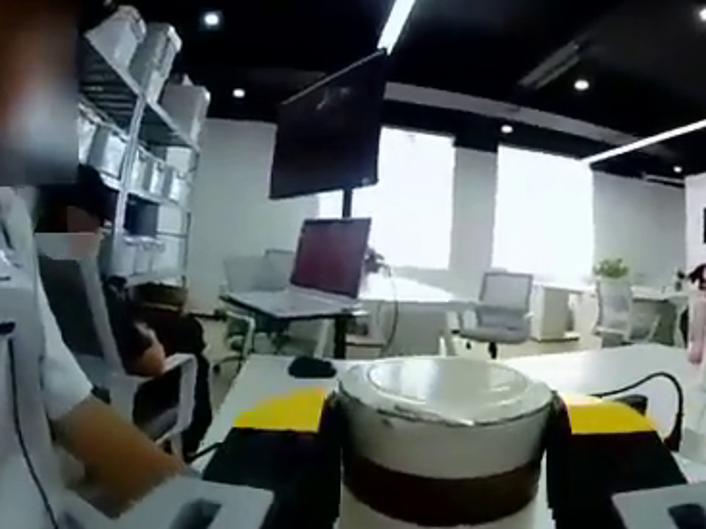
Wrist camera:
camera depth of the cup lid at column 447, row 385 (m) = 0.10
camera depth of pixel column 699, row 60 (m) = 2.27
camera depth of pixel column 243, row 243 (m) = 4.62
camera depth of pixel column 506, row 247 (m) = 4.93
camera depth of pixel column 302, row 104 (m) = 1.26
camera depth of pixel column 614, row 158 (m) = 4.87
